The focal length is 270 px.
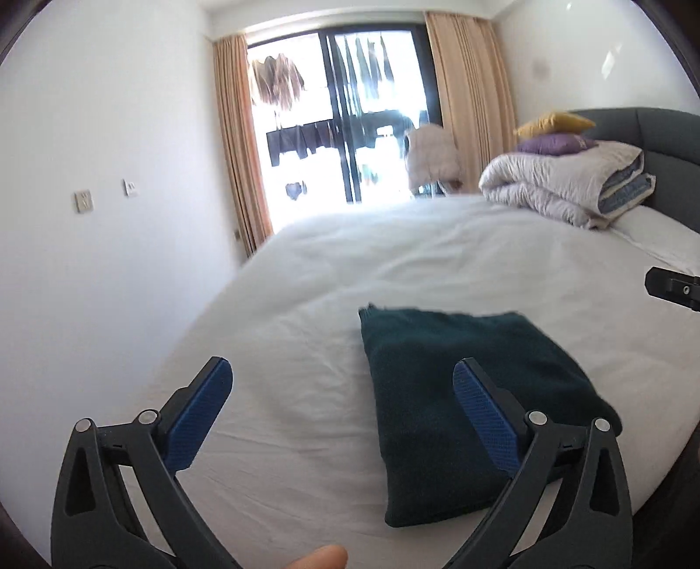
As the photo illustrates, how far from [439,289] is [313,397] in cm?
36.5

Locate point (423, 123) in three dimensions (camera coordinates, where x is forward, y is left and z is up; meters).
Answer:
(2.420, -0.856, 1.680)

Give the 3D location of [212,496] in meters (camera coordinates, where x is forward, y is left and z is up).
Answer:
(0.200, 0.142, -0.233)

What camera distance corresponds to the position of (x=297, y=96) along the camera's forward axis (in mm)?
2634

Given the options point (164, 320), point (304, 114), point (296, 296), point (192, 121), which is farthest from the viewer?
point (304, 114)

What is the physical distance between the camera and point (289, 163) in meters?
3.21

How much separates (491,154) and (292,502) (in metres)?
2.85

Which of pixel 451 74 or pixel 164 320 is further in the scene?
pixel 451 74

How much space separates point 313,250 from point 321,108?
2713 mm

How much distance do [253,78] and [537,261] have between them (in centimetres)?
323.8

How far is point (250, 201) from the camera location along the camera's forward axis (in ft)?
7.68

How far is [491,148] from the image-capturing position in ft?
6.90

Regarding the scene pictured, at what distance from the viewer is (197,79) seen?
1517 millimetres

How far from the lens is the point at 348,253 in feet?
2.73

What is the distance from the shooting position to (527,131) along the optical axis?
3.763 ft

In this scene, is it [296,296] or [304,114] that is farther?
[304,114]

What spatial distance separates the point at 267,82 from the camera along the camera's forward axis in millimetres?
2409

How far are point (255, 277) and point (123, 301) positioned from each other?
75.3cm

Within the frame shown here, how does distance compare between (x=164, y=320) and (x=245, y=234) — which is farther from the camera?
(x=245, y=234)

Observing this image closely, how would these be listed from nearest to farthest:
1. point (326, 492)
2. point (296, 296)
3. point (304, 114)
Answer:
point (326, 492)
point (296, 296)
point (304, 114)

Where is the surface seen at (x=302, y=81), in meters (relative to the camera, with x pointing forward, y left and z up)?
(2.559, 0.480, 2.398)

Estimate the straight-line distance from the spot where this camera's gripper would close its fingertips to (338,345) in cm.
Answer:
29.3

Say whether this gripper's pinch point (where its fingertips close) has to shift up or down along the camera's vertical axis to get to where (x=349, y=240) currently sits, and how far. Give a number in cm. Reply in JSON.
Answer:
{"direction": "up", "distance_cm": 18.5}

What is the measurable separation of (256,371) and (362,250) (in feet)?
1.80

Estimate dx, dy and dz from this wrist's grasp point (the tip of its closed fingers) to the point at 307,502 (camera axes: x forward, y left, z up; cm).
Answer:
(6.6, 3.4, -17.9)

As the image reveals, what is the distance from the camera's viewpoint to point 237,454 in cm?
25.0

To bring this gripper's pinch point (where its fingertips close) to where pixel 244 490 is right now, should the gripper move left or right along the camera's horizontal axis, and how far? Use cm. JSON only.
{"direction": "left", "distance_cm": 10.3}
